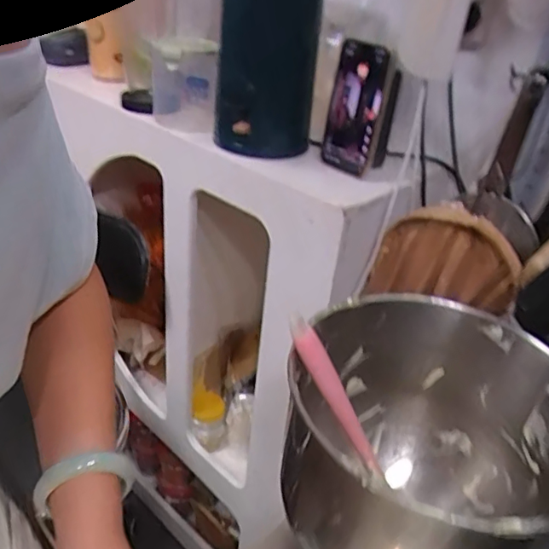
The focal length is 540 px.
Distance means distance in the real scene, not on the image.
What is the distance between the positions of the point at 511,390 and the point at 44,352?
1.286 feet

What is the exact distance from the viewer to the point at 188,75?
88.3cm

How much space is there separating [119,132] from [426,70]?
52.2 cm

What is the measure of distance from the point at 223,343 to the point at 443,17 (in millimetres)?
733

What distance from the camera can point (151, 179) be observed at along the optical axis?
897mm

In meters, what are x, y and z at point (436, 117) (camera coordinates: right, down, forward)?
(0.249, -0.243, 0.830)

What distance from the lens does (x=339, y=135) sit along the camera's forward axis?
2.373ft

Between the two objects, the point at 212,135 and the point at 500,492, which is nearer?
the point at 500,492

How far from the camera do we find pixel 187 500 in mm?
1221

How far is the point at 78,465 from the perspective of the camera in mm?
357

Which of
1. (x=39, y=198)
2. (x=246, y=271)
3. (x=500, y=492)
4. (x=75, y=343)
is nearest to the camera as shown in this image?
(x=39, y=198)

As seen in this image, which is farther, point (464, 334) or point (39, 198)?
point (464, 334)

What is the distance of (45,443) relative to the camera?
37.1 cm

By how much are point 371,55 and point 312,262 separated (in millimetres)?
264

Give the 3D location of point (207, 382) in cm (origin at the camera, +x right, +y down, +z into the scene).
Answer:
(-14.1, 22.7, 113.3)

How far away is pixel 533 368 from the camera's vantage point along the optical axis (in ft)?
1.500

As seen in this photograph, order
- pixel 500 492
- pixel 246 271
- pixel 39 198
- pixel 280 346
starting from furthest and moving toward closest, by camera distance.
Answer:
1. pixel 246 271
2. pixel 280 346
3. pixel 500 492
4. pixel 39 198

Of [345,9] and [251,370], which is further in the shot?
[251,370]

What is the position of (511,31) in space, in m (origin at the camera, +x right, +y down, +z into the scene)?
(0.307, -0.315, 0.695)

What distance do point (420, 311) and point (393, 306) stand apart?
2.4cm

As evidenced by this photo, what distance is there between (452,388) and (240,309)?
609 millimetres

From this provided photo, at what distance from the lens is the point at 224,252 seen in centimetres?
103.2

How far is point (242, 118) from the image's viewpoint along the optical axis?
0.709m
